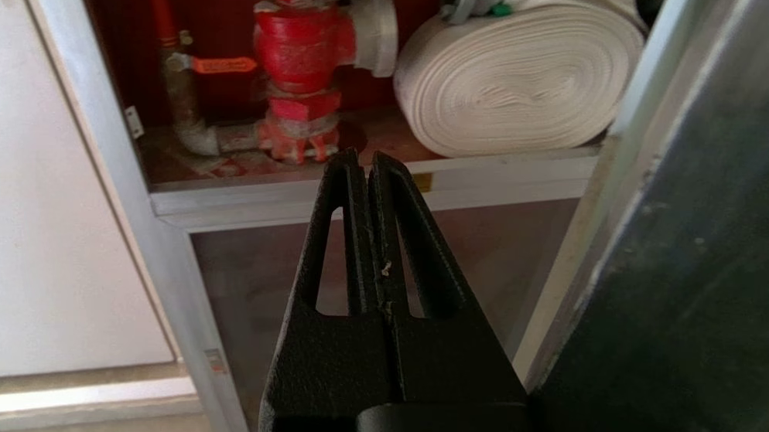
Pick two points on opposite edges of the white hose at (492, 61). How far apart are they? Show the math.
Actual size ≈ 26.7 cm
Edge pixels: (425, 24), (607, 126)
Apparent size = √((607 - 425)² + (126 - 24)²) = 209 px
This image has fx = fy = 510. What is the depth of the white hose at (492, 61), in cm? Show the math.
Distance = focal length · actual size / apparent size = 510 · 26.7 / 209 = 65.2 cm
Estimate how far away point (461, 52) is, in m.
0.58
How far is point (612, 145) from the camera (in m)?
0.63
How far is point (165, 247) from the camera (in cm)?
68.4
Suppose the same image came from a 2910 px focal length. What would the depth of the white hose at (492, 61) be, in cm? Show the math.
Distance = focal length · actual size / apparent size = 2910 · 26.7 / 209 = 371.8 cm
